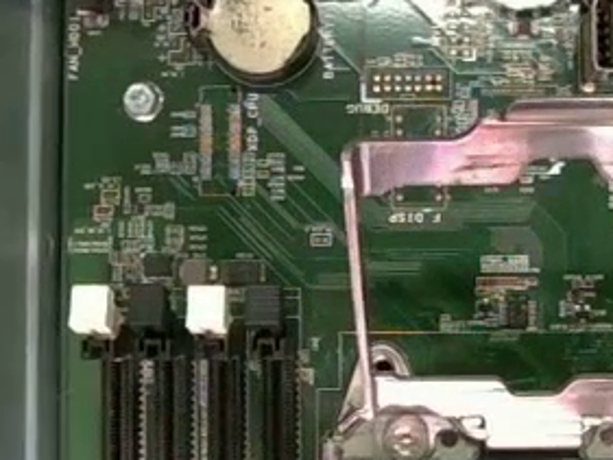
i need the depth for the green board at (446, 267)
[inches] Digits only.
6.5
I'd like the distance from the camera to the spot at (579, 256). [inches] Digits only.
6.3
What's the camera's distance to the spot at (358, 424)? [inches] Digits only.
6.4
Tell me the distance from the camera to the spot at (343, 301). [inches] Digits only.
6.6
How long would a straight line from the green board at (446, 267) to the spot at (199, 188) be? [inches] Digits only.
2.0
Camera distance of the spot at (153, 14)? [inches] Digits only.
6.9
Calculate the distance from the spot at (483, 42) to the spot at (358, 424). [inches] Digits only.
3.0
What's the as-the-crow-flies distance from the spot at (579, 256) to the spot at (559, 201)? [inches] Digits only.
0.4
